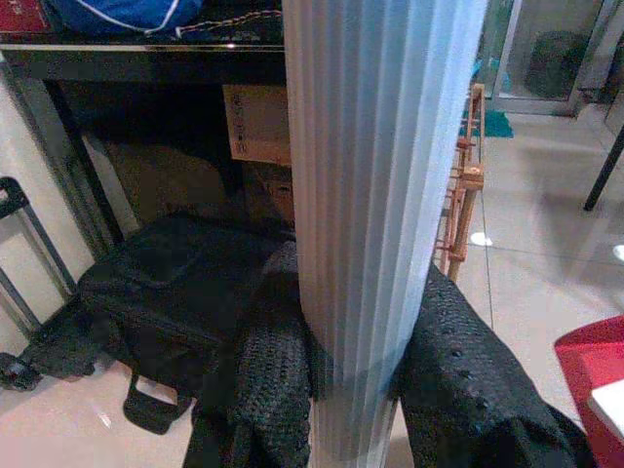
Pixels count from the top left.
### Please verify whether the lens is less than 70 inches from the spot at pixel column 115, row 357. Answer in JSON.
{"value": true}

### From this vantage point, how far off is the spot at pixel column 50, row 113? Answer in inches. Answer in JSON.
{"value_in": 35.9}

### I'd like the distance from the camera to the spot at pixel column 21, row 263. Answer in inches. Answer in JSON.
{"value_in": 38.5}

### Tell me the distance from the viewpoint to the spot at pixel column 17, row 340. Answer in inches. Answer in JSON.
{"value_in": 38.6}

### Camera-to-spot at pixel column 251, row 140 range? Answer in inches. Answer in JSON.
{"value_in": 35.7}

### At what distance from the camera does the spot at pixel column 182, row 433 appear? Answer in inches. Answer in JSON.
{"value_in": 33.7}

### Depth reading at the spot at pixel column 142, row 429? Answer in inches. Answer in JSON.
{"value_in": 34.1}

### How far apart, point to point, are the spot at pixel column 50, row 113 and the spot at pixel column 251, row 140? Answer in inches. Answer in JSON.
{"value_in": 18.3}

